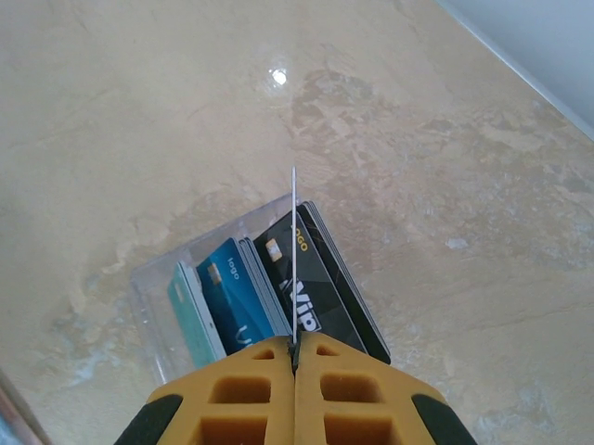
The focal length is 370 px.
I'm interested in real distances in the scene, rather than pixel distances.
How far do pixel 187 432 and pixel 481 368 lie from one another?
0.777 ft

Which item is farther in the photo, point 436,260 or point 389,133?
point 389,133

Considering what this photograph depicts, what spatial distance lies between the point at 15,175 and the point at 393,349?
0.949 ft

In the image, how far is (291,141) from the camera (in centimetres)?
28.1

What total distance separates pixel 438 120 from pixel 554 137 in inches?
3.82

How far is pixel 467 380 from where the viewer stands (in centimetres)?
23.3

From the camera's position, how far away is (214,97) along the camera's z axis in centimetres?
29.0

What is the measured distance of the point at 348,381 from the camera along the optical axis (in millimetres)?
71

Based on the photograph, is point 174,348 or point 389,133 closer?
point 174,348

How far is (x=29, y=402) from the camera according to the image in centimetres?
21.5

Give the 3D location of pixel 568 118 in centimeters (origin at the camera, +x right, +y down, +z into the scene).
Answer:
(22.9, -8.6, 30.4)

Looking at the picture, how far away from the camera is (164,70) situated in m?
0.296

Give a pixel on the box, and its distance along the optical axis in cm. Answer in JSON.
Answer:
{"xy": [153, 283], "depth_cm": 24.0}

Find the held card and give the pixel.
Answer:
(294,233)

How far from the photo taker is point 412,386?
0.066 m

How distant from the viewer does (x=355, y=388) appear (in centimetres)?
7.2

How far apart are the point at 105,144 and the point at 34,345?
14.4 cm

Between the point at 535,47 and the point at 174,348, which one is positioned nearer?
the point at 174,348

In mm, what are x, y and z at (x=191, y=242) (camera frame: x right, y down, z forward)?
(-55, 12, 196)
